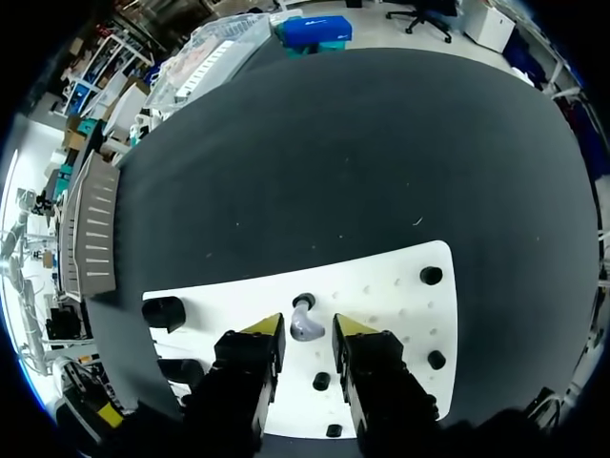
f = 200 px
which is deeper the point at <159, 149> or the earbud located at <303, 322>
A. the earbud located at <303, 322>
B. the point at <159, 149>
B.
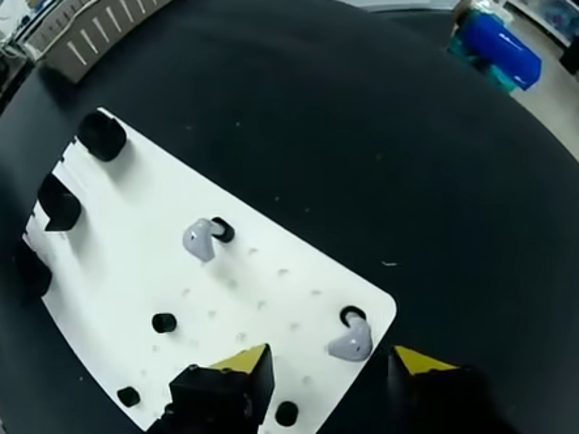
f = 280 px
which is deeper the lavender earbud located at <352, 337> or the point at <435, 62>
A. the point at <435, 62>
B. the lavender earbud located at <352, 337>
A.
